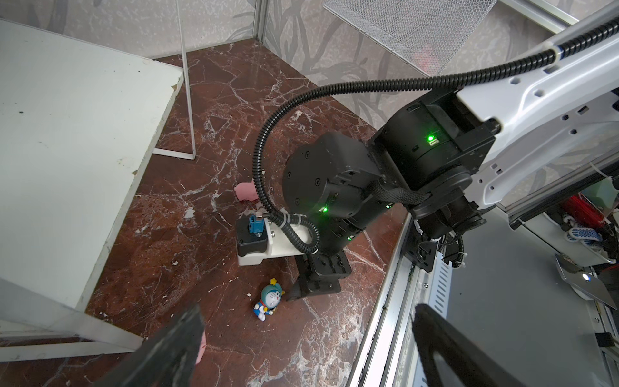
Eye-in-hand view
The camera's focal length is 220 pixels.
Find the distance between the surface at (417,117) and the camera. 0.191 m
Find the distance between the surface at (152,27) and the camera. 0.531 m
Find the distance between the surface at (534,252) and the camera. 0.613 m
